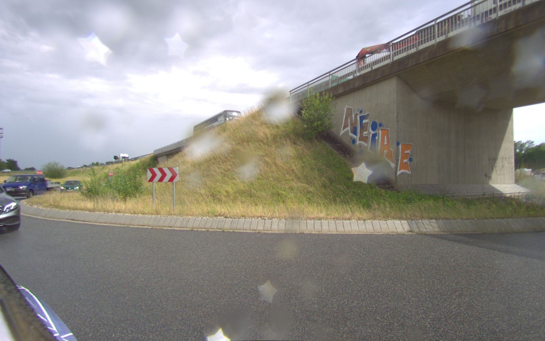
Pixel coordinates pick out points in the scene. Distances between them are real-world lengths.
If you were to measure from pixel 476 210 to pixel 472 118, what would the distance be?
35.1ft

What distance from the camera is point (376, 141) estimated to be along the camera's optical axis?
47.1ft

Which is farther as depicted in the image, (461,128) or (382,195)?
(461,128)

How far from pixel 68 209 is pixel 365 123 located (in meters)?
14.1

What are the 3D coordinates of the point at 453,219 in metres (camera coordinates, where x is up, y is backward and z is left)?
(-1.21, -7.03, -4.59)

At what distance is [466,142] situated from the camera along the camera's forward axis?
1597 centimetres

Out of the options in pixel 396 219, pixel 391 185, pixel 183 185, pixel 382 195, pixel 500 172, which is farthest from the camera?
pixel 500 172

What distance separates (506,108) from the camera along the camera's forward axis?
58.3ft

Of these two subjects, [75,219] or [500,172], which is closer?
[75,219]

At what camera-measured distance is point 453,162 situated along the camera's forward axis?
1526 centimetres

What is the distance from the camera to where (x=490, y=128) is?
1705cm

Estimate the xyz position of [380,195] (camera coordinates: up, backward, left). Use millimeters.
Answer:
(-996, -11363, -4491)

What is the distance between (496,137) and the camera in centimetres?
1736

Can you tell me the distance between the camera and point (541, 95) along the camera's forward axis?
1447 centimetres

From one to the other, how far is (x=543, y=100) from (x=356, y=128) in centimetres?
1048

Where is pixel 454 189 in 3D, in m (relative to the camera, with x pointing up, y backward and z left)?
(-1.00, -14.42, -9.48)

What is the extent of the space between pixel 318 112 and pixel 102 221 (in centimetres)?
1094

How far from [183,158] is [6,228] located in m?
14.2

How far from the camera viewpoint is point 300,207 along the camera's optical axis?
28.7 ft

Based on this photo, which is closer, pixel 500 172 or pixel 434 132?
pixel 434 132

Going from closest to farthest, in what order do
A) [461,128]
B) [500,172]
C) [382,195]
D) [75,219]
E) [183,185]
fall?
[75,219]
[382,195]
[183,185]
[461,128]
[500,172]

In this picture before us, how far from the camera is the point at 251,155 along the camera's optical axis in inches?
574

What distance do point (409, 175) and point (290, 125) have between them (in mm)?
6857
